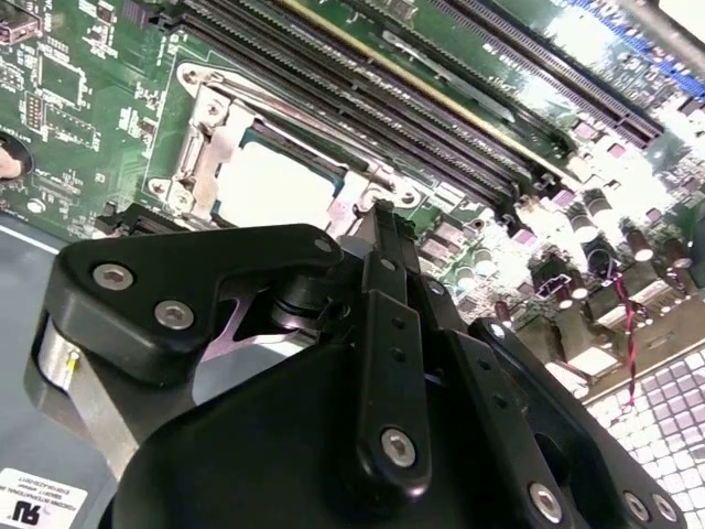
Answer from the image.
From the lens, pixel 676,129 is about 14.8 cm away.
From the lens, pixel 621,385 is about 18.4 cm away.
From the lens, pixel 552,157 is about 13.3 cm away.
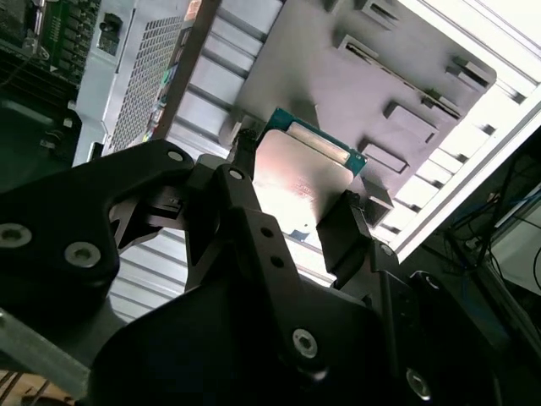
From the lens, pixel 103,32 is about 17.4 cm away.
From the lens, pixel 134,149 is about 9.9 cm away.
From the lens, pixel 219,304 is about 7.0 cm away.
